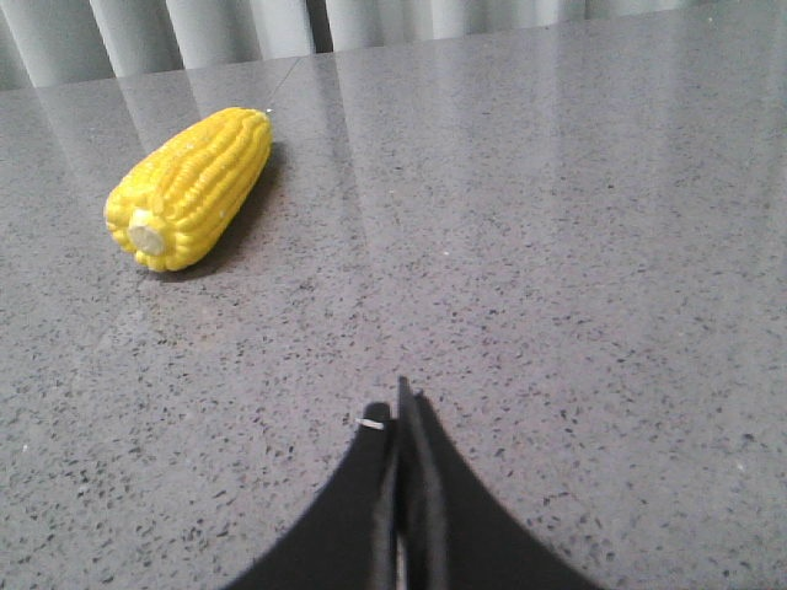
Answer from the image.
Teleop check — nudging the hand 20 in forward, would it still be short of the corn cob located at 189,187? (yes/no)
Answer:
no
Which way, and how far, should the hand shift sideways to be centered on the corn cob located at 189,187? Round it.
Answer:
left 10 cm
